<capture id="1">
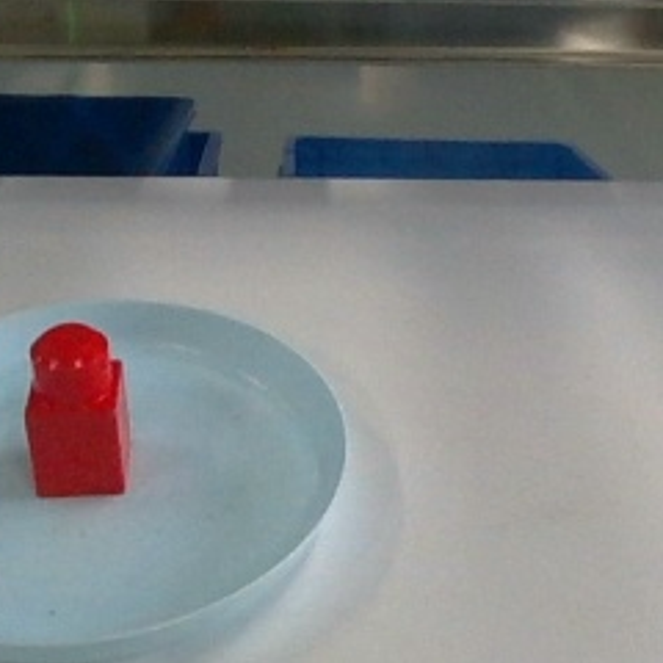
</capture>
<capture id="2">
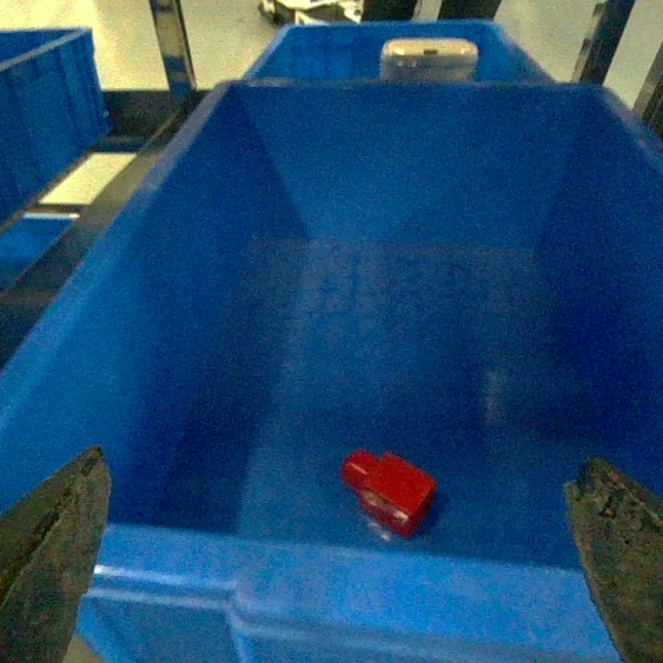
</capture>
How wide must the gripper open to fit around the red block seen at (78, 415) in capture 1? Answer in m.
0.032
